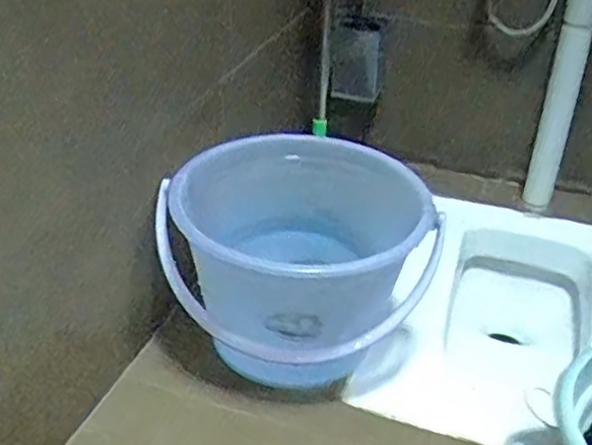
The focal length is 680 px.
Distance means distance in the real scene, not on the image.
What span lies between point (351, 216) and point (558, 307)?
50.9cm

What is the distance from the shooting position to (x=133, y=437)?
76.7 cm

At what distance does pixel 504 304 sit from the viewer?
119.2 cm

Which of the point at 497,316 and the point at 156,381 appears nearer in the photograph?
the point at 156,381

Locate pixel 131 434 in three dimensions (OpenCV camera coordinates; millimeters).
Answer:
(-187, 241, 768)

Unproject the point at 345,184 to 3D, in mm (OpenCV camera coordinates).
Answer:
(65, -49, 887)

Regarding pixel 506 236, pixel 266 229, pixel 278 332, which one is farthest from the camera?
pixel 506 236

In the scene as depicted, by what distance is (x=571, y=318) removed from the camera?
1.193 meters

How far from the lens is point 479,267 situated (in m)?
1.185

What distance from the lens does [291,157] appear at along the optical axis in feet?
2.943

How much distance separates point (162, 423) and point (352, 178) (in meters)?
0.384

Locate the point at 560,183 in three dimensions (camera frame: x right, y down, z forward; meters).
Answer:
(0.464, -0.069, 1.199)

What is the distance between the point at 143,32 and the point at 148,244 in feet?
0.840

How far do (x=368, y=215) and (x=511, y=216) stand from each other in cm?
37.9

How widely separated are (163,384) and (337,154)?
0.363 meters

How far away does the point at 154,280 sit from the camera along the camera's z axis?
0.857 meters

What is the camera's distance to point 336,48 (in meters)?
1.103

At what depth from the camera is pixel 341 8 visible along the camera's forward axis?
1.063 m

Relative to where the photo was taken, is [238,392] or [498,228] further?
[498,228]

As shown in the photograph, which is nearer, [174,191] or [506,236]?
[174,191]

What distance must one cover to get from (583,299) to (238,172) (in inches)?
26.64

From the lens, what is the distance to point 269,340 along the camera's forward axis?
787mm

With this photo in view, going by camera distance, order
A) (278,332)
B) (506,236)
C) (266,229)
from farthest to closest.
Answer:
(506,236) > (266,229) > (278,332)
